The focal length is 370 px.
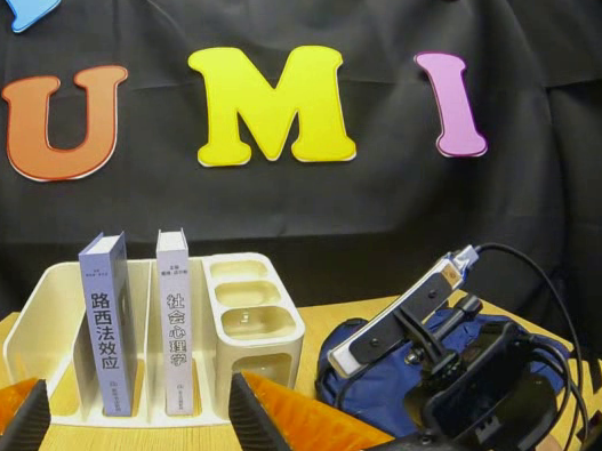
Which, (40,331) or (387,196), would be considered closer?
(40,331)

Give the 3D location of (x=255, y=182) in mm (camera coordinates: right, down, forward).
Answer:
(-93, -102, 747)

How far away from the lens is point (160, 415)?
37.0 centimetres

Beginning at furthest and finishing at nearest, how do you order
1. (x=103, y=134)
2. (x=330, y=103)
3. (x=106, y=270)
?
(x=330, y=103), (x=103, y=134), (x=106, y=270)

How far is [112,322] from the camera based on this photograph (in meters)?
0.332

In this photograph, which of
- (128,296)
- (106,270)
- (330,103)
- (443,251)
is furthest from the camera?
(443,251)

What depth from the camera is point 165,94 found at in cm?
69.2

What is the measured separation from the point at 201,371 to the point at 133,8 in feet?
2.907

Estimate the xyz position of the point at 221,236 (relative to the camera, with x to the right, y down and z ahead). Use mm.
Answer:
(-162, 27, 725)

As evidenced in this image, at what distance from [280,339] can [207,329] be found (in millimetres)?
193

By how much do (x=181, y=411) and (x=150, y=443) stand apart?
6.6 cm

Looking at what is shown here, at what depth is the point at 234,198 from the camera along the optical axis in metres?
0.737

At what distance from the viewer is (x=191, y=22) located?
0.687 meters

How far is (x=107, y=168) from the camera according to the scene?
0.665m

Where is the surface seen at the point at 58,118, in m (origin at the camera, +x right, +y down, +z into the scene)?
(-0.501, -0.278, 0.622)

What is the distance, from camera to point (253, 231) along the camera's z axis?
741mm

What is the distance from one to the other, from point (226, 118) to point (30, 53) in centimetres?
51.6

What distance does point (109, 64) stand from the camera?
65.2 cm

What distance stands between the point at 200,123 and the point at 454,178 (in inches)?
24.46

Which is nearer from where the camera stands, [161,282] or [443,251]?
[161,282]

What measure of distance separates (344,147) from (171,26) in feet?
1.613

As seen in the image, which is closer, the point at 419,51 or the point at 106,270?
the point at 106,270

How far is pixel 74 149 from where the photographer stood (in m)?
0.639
